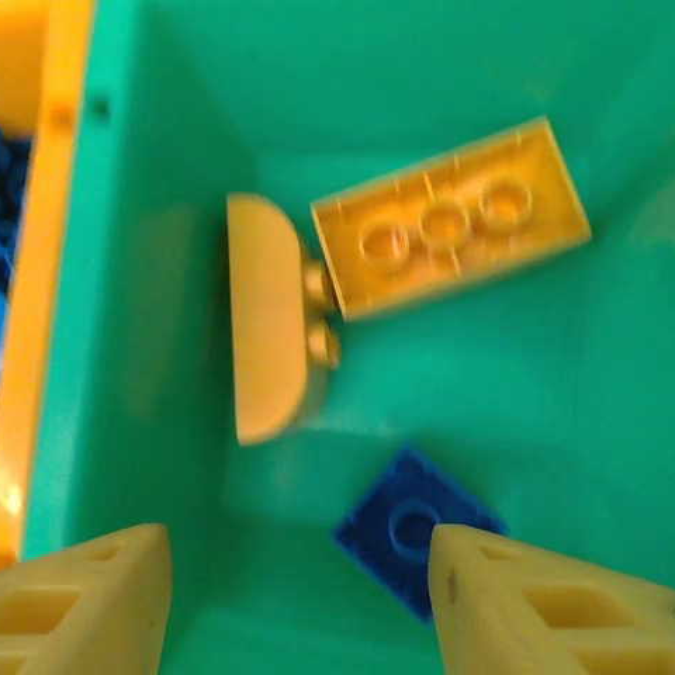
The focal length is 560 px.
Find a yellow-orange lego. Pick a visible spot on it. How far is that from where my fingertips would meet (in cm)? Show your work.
Where the fingertips would meet: pixel (300, 552), depth ≈ 9.3 cm
Yellow-orange lego: pixel (491, 207), depth ≈ 13.6 cm
Ahead = object depth − fingertip depth = 13.6 − 9.3 = 4.3 cm
Right of the fingertips ≈ 4.7 cm
Down from the fingertips ≈ -6.9 cm
Straight-line distance = √(ahead² + right² + down²) = √(4.3² + 4.7² + (-6.9)²) = 9.4 cm
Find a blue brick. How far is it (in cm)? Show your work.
Position in the image: (386, 535)
Edges: (378, 578), (458, 485)
Span in the image = √((458 − 378)² + (578 − 485)²) = 123 px
Actual span ≈ 3.1 cm
Depth = focal length × actual span ÷ span in the image = 560 × 3.1 ÷ 123 = 14.1 cm
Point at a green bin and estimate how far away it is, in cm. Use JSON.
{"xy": [575, 386], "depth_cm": 14.9}
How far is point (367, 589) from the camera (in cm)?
15.8
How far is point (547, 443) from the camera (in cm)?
15.0
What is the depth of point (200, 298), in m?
0.143
